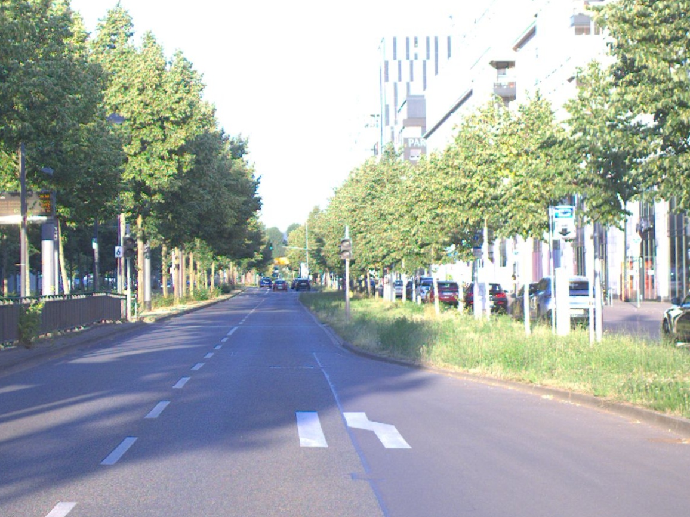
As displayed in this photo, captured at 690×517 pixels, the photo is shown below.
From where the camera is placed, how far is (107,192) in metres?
57.2

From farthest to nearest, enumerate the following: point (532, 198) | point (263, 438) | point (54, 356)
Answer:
1. point (532, 198)
2. point (54, 356)
3. point (263, 438)

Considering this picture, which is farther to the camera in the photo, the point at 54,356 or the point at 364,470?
the point at 54,356

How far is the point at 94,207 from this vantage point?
2261 inches

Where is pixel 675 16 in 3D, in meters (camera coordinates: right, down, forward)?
(4.43, -3.23, 27.67)

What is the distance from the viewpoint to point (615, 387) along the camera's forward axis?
2634cm

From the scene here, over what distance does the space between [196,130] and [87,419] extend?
52.4 metres

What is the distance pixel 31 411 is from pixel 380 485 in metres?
8.91

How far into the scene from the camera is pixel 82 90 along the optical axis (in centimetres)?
3724

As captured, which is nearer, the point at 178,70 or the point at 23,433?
the point at 23,433

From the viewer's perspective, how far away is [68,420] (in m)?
22.9

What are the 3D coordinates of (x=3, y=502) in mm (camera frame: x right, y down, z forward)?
(-2389, 1700, 14243)

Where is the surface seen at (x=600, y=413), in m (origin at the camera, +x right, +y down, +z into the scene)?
(3.12, 1.88, 25.03)

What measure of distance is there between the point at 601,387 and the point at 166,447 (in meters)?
9.34

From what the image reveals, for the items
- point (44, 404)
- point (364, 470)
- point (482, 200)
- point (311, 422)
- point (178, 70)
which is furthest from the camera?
point (178, 70)

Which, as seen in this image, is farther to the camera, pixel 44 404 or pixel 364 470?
pixel 44 404

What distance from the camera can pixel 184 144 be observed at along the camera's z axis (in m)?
74.8

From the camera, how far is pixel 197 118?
74.6 metres

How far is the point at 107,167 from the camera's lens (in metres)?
55.9

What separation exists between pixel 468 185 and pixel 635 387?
103 feet

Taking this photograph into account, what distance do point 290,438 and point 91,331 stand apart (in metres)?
31.3

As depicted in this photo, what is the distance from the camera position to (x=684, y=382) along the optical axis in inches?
1117

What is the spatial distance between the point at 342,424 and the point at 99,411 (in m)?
3.20
